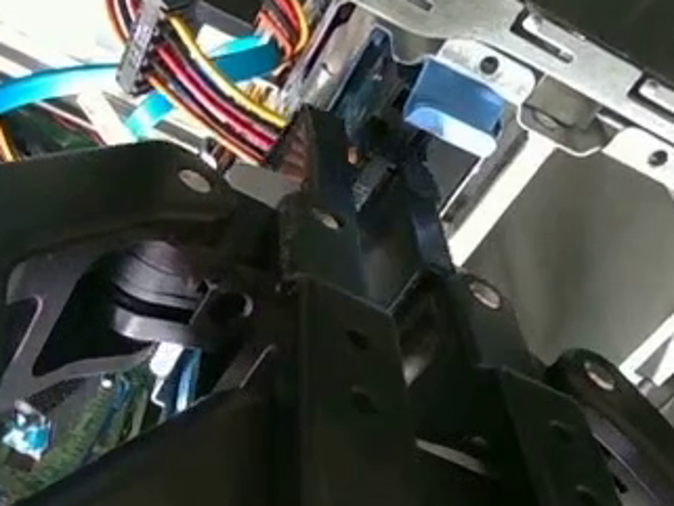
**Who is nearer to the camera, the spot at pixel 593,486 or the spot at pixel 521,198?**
the spot at pixel 593,486

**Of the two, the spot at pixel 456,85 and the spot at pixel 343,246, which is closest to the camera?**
the spot at pixel 343,246

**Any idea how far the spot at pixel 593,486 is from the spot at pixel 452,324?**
0.033 m

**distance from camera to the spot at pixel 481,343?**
0.114 m

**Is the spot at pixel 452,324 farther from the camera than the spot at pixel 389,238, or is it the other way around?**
the spot at pixel 389,238

